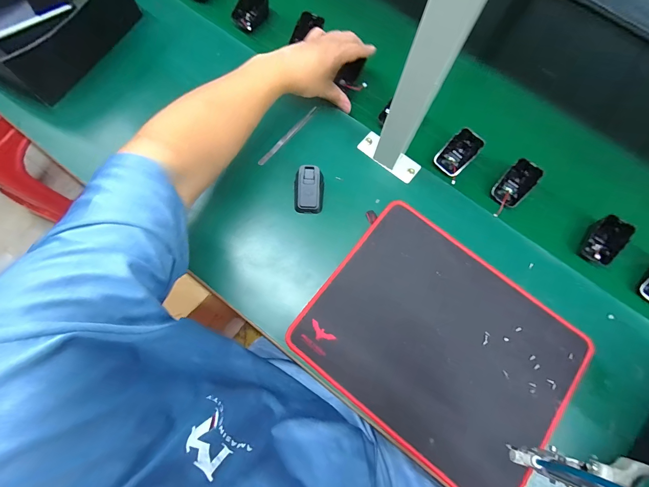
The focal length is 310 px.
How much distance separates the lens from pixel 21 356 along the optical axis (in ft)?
0.545

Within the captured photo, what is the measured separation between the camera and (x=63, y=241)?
237 millimetres

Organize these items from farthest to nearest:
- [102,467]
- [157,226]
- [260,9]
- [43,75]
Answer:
1. [260,9]
2. [43,75]
3. [157,226]
4. [102,467]

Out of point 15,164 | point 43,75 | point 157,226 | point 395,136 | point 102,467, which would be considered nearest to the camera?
point 102,467

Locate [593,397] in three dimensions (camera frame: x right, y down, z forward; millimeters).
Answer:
(352, 201, 406)

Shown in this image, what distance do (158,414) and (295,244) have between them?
281 mm

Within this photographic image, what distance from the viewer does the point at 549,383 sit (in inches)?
16.19

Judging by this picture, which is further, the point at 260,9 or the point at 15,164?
the point at 15,164

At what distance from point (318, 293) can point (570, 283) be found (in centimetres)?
36.0

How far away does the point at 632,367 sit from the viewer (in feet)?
1.370

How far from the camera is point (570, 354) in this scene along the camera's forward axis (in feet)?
1.386

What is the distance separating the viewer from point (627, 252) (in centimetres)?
47.3

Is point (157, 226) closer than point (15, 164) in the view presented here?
Yes

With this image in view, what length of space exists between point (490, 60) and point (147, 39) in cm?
86.3

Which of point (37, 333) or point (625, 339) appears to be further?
point (625, 339)

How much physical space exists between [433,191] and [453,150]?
75mm

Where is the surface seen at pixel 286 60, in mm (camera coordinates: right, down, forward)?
(-51, -244, 413)

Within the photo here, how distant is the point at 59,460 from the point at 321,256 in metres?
0.341

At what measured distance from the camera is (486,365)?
1.373 ft

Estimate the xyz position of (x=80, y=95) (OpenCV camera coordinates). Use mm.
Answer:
(-401, -243, 509)

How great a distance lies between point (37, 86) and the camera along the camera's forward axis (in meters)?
0.465

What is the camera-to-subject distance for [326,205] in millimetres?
480

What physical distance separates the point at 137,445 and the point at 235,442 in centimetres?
11.1
